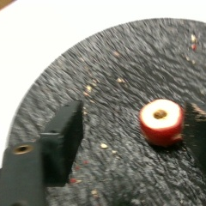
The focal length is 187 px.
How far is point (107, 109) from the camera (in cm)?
16.0
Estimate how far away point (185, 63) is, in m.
0.160
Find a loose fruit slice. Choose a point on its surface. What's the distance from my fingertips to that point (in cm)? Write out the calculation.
Where the fingertips would meet: pixel (135, 113), depth ≈ 11.2 cm
Loose fruit slice: pixel (160, 121), depth ≈ 11.8 cm
Ahead = object depth - fingertip depth = 11.8 - 11.2 = 0.6 cm
Right of the fingertips ≈ 1.7 cm
Down from the fingertips ≈ 0.5 cm
Straight-line distance = sqrt(ahead^2 + right^2 + down^2) = sqrt(0.6^2 + 1.7^2 + 0.5^2) = 1.9 cm
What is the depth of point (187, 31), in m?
0.172
